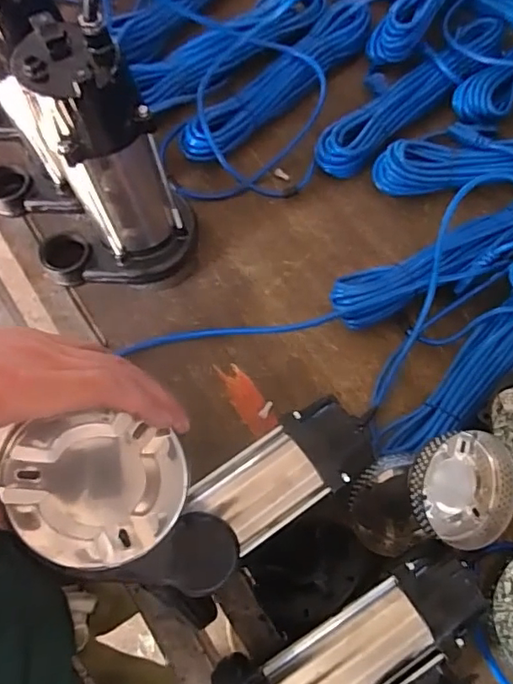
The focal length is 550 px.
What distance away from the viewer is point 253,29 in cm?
83.3

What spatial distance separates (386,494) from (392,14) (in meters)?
0.679

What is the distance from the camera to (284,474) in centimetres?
50.2

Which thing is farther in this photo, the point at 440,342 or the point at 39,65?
the point at 440,342

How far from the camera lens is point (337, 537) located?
1.805ft

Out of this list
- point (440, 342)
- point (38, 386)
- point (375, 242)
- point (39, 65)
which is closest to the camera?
point (38, 386)

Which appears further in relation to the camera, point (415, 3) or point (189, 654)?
point (415, 3)

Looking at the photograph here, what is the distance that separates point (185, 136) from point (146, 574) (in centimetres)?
57.1

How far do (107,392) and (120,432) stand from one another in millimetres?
47

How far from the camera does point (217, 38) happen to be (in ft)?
2.686

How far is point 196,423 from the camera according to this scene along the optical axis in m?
0.620

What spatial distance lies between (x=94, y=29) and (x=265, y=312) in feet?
1.032

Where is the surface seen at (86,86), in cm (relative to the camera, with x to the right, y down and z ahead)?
(-12.7, -19.3, 47.4)

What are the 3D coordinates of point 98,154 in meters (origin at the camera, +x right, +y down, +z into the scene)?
(-0.131, -0.156, 0.522)

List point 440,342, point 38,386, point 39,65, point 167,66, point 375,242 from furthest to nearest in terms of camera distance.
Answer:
point 167,66 > point 375,242 > point 440,342 > point 39,65 > point 38,386

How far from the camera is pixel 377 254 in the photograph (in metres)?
0.707

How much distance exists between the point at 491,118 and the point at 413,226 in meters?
0.189

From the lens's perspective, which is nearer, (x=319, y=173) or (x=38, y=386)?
(x=38, y=386)

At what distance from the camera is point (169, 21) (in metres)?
0.847

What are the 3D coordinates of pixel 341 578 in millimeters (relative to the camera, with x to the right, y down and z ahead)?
(79, 219, 467)

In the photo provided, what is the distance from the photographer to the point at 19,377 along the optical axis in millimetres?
301

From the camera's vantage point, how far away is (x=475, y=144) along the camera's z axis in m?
0.709

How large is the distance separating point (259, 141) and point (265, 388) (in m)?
0.370
